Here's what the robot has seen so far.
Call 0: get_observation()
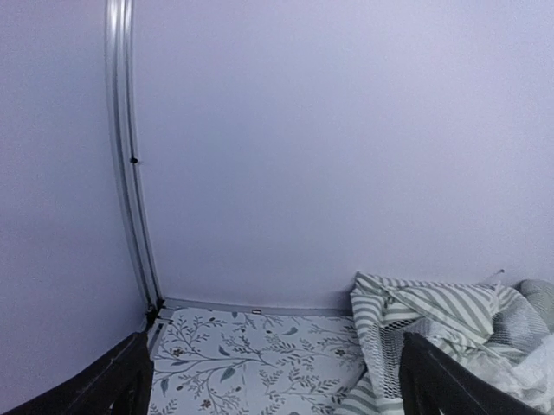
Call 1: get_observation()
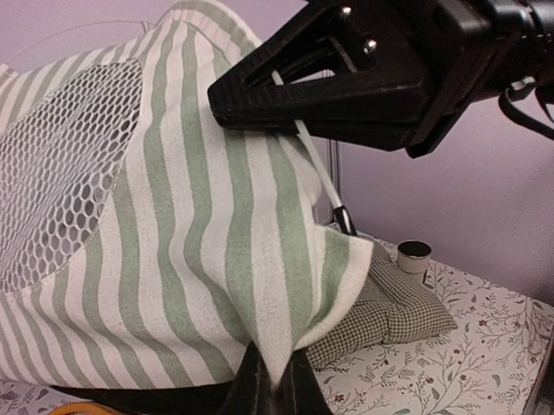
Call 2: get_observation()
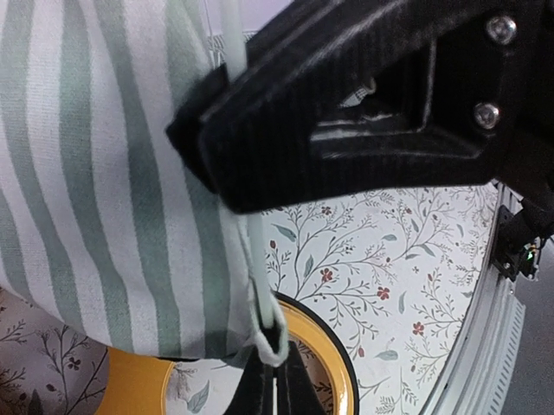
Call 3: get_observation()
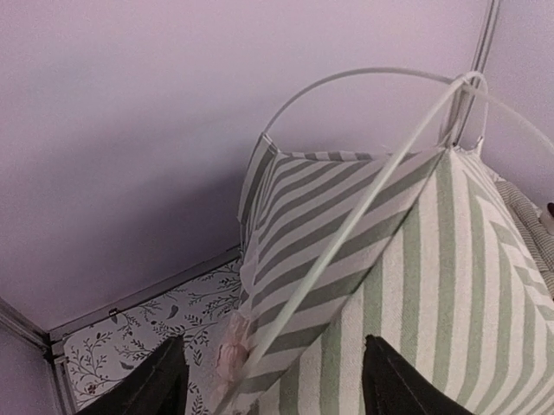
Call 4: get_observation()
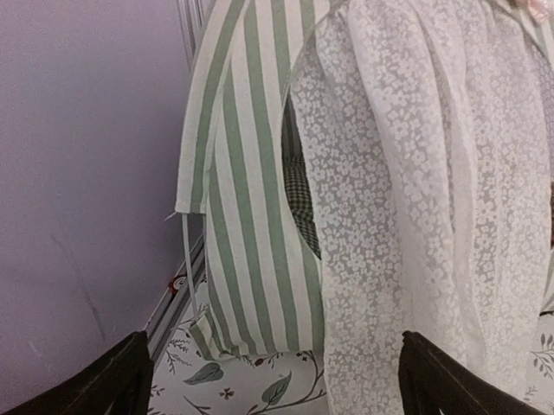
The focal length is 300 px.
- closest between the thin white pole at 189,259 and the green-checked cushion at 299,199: The green-checked cushion
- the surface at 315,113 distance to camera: 182 mm
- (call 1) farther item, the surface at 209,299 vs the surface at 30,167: The surface at 30,167
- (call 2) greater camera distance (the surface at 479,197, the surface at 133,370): The surface at 479,197
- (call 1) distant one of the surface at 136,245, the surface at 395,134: The surface at 136,245
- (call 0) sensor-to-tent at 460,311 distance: 350 mm
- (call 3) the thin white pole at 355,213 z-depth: 135 mm
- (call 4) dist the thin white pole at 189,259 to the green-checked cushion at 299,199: 261 mm
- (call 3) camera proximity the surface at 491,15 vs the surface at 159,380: The surface at 159,380
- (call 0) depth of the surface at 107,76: 362 mm
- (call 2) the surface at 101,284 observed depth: 73 mm
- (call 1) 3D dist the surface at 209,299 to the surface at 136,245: 53 mm
